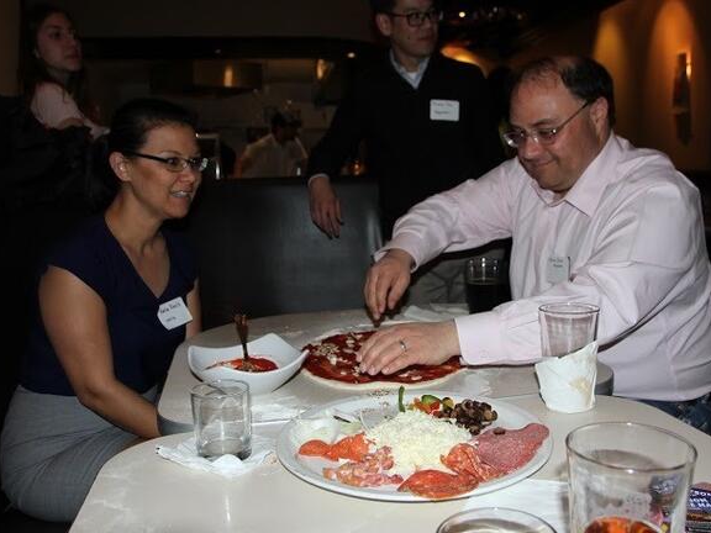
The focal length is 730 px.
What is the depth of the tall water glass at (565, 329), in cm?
134.4
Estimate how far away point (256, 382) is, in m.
1.649
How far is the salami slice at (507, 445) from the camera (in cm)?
111.9
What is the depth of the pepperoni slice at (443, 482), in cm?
100.4
